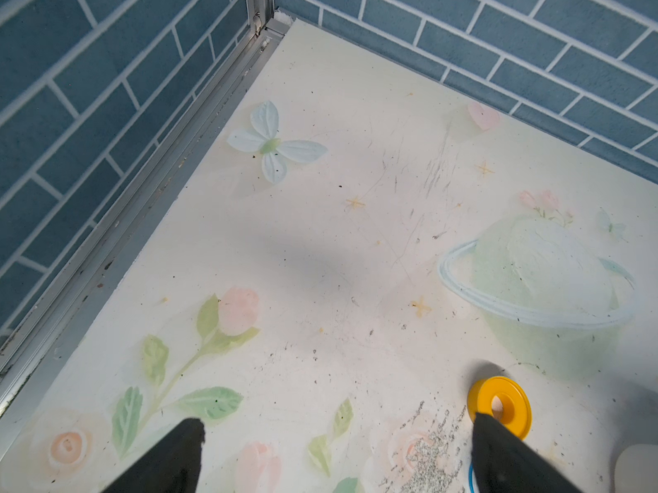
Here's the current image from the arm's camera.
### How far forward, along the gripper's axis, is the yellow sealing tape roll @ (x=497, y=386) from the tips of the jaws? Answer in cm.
Around 13.2 cm to go.

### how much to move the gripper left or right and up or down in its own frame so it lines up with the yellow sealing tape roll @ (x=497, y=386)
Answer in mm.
It's 162 mm to the right and 140 mm down in the gripper's frame.

